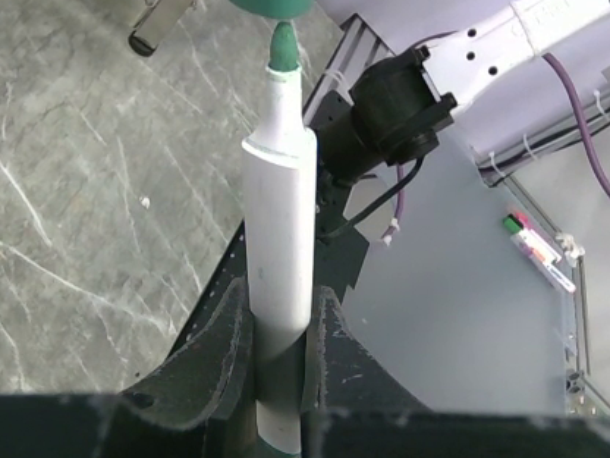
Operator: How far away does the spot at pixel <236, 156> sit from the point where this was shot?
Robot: Approx. 0.513 meters.
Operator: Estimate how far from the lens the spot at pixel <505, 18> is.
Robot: Approx. 0.452 meters.
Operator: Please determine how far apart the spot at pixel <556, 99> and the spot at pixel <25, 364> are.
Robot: Approx. 0.720 meters.
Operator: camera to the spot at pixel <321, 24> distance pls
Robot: Approx. 0.715 meters.
